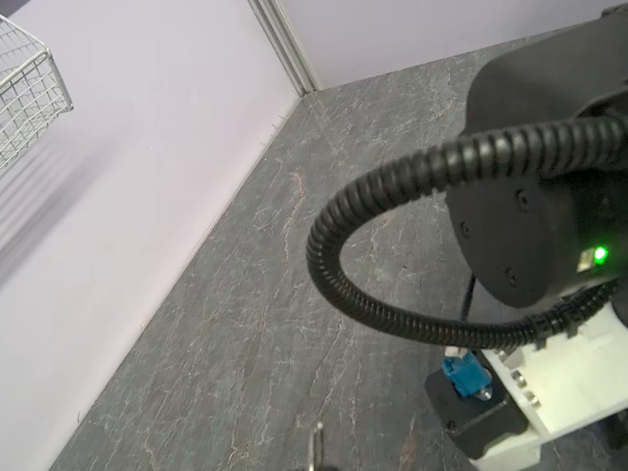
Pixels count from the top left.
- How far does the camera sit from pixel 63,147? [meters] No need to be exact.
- ~0.54 meters.
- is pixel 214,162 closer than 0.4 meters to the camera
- No.
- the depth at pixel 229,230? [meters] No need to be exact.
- ~0.64 meters.
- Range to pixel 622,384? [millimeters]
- ~171 millimeters.
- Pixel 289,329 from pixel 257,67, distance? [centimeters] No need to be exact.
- ~52 centimeters.
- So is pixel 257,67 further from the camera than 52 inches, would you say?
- No.
